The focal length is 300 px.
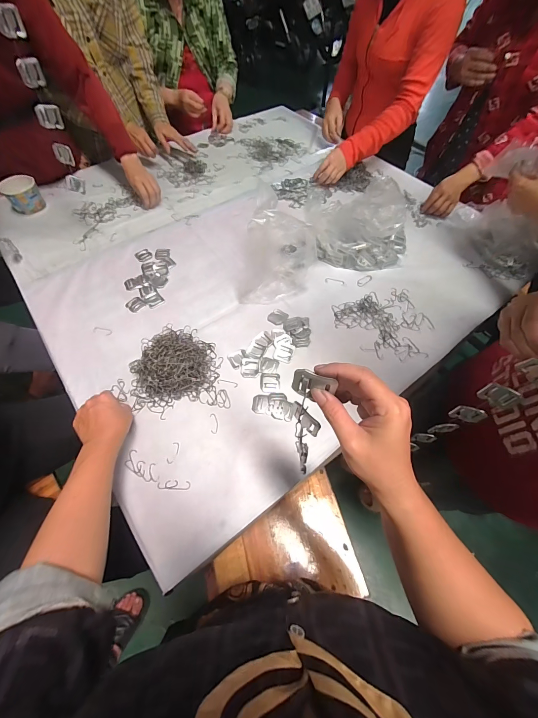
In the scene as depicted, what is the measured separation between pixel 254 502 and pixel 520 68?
4.321 ft

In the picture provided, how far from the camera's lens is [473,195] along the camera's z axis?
1.100 m

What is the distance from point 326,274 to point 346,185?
0.441m

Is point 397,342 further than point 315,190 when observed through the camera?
No

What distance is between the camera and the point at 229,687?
0.172 metres

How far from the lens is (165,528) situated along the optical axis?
480mm

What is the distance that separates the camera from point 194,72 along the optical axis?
1307mm

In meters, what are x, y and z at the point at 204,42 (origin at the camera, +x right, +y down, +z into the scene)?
(-0.273, -1.342, 1.274)

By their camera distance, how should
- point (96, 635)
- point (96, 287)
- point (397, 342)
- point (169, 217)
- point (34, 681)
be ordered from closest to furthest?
point (34, 681) < point (96, 635) < point (397, 342) < point (96, 287) < point (169, 217)

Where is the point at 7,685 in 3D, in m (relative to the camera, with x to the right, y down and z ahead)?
(-0.177, 0.221, 0.203)

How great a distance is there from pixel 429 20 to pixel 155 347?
115.0cm

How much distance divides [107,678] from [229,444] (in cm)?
33.0

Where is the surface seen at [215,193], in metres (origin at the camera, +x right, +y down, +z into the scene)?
(-0.177, -0.553, 1.002)

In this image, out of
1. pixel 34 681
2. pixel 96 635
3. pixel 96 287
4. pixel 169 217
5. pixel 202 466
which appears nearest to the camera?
pixel 34 681

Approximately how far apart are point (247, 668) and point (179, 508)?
0.341 m

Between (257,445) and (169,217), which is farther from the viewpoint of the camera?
(169,217)

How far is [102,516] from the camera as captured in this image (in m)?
0.387

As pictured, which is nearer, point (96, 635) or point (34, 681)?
point (34, 681)

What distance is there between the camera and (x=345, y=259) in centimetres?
79.2

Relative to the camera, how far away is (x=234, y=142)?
121.4 cm

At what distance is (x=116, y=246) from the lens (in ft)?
2.850

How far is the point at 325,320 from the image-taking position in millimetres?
714

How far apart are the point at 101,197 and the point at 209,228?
0.409m
